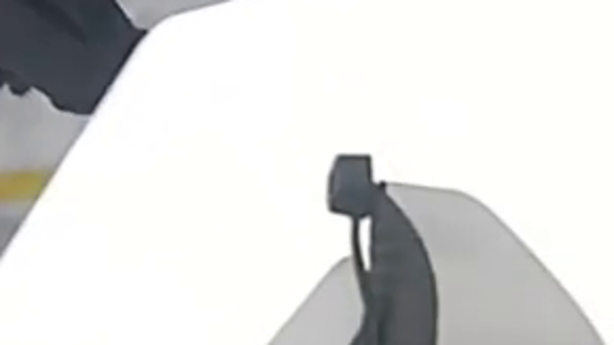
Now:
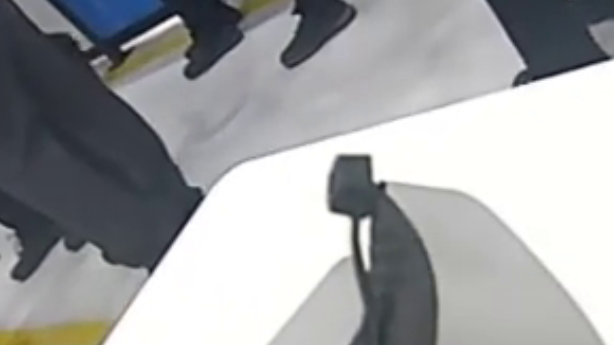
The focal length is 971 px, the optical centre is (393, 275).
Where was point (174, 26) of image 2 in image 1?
out of view
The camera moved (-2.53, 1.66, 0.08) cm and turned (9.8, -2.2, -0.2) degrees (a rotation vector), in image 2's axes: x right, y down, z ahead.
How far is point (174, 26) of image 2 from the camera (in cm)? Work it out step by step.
Same point in image 1: out of view, so can't triangulate
Depth by eye ≈ 340.5 cm
